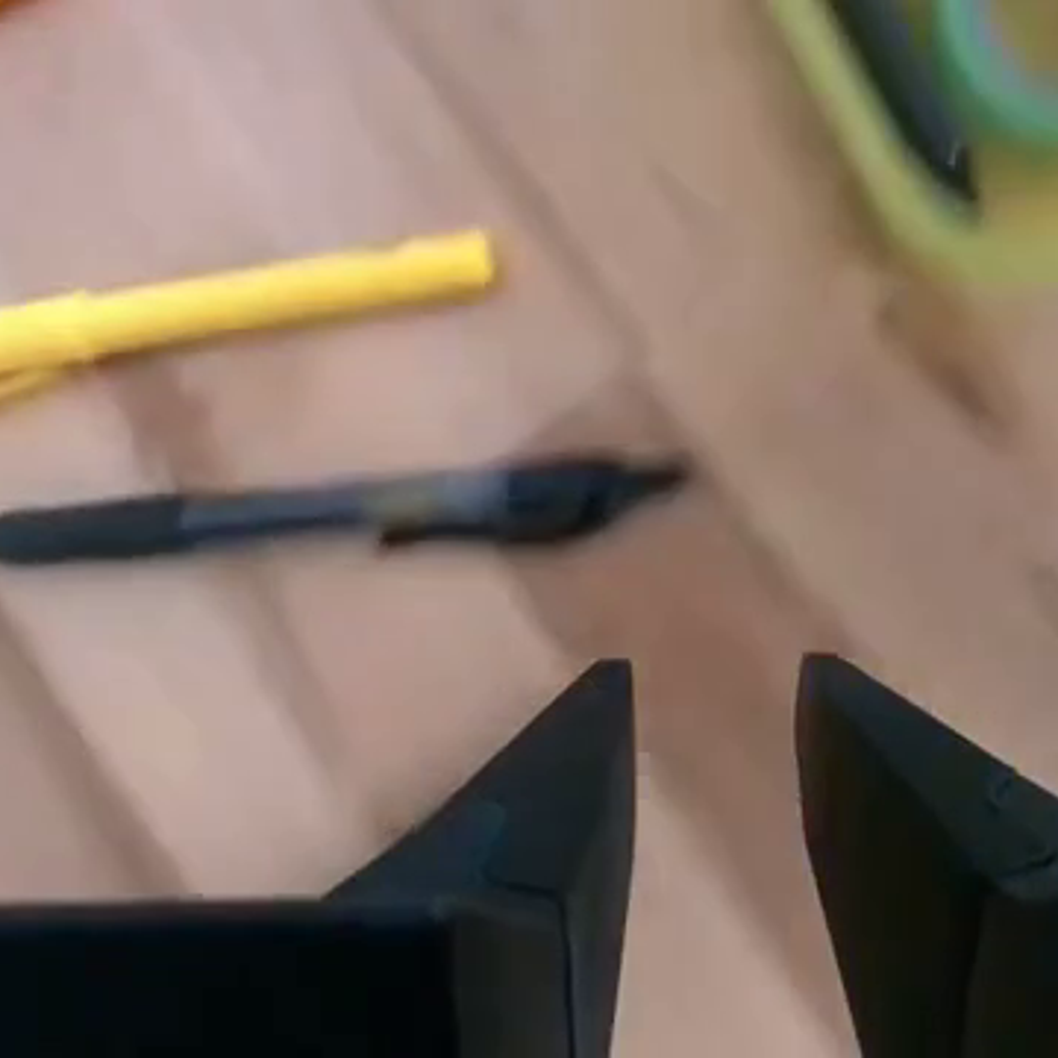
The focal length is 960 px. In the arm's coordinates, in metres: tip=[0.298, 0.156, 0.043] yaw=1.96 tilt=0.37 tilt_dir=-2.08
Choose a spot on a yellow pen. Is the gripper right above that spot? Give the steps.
Yellow pen: at (107, 318)
Going straight down, the gripper lands at: (758, 619)
Gap right in the image ≈ -0.117 m
Gap up in the image ≈ 0.053 m
Image right, in the arm's axes = (cos(yaw), sin(yaw)) = (cos(1.96), sin(1.96)) = (-0.379, 0.925)
Image up, in the arm's axes = (-sin(yaw), cos(yaw)) = (-0.925, -0.379)
Move = gap right × image right + gap up × image up = -0.117 × (-0.379, 0.925) + 0.053 × (-0.925, -0.379) = (-0.005, -0.128) m
Target = tip + move = (0.298, 0.156) + (-0.005, -0.128) = (0.293, 0.028) m
Length of the move = √((-0.005)² + (-0.128)²) = 0.128 m
Lined up (within 0.02 m)? 0.128 ≥ 0.02, so no
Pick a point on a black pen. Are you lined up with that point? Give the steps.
Black pen: at (295, 512)
Going straight down, the gripper lands at: (758, 619)
Gap right in the image ≈ -0.081 m
Gap up in the image ≈ 0.018 m
Image right, in the arm's axes = (cos(yaw), sin(yaw)) = (cos(1.96), sin(1.96)) = (-0.379, 0.925)
Image up, in the arm's axes = (-sin(yaw), cos(yaw)) = (-0.925, -0.379)
Move = gap right × image right + gap up × image up = -0.081 × (-0.379, 0.925) + 0.018 × (-0.925, -0.379) = (0.014, -0.082) m
Target = tip + move = (0.298, 0.156) + (0.014, -0.082) = (0.312, 0.074) m
Length of the move = √(0.014² + (-0.082)²) = 0.083 m
Lined up (within 0.02 m)? 0.083 ≥ 0.02, so no
